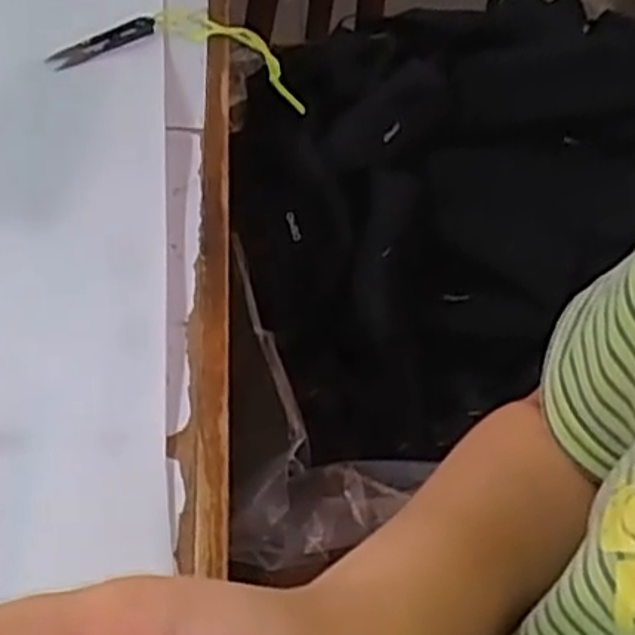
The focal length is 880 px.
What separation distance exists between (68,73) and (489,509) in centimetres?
47.0

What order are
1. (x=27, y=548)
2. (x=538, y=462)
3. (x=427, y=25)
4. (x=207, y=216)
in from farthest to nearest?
(x=427, y=25) > (x=207, y=216) > (x=27, y=548) > (x=538, y=462)

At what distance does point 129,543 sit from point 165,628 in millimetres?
267

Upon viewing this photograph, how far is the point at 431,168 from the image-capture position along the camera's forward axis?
87.6cm

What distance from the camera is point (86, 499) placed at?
1.477ft

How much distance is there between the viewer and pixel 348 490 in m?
0.671

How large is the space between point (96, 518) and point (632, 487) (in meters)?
0.277

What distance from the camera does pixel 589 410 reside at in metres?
0.358

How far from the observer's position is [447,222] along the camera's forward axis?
2.925 feet

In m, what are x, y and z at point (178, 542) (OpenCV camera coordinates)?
(-0.073, 0.117, 0.448)

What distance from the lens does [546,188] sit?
91.5 centimetres

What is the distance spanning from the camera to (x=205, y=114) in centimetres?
65.6

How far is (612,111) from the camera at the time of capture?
0.953 m

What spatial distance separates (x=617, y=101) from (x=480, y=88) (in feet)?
0.541

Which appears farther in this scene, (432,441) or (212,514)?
(432,441)

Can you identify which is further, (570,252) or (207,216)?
(570,252)

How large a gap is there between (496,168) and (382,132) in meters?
0.124

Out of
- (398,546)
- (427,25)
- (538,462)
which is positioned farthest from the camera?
(427,25)

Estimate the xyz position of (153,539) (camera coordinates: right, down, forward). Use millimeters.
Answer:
(-86, 116, 448)

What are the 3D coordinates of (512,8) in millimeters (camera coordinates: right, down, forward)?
(208, -338, 1002)

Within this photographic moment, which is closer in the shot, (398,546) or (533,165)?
(398,546)

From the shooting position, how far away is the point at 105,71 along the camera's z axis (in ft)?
2.141

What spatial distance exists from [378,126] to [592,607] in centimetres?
63.8
